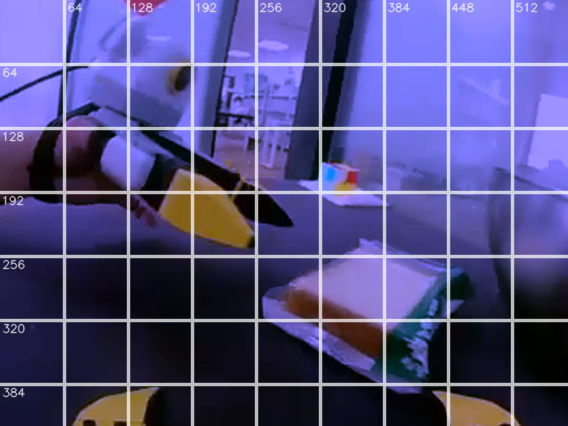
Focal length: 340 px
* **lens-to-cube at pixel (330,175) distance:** 596 millimeters.
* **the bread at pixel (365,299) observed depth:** 190 millimeters.
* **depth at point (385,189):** 668 millimeters.
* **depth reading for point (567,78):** 324 millimeters.
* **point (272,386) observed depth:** 159 millimeters.
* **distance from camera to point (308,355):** 188 millimeters.
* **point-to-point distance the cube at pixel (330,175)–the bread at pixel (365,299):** 424 millimeters.
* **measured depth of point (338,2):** 685 millimeters.
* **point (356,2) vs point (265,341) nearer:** Point (265,341).
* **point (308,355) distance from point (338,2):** 770 millimeters.
